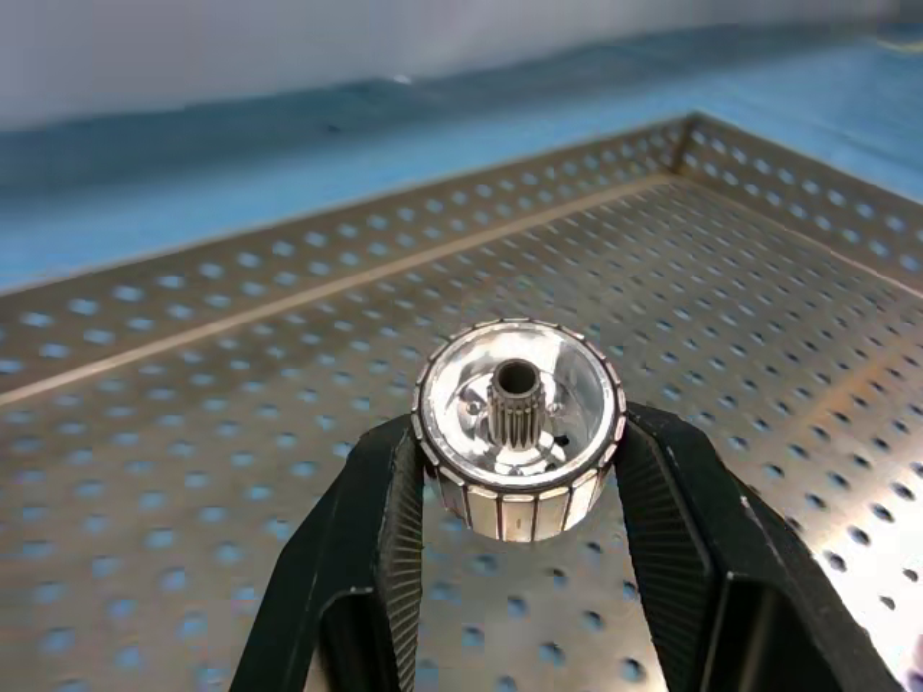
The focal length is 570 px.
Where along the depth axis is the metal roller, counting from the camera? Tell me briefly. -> Roughly 9.5cm from the viewpoint.
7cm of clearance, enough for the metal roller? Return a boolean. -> True
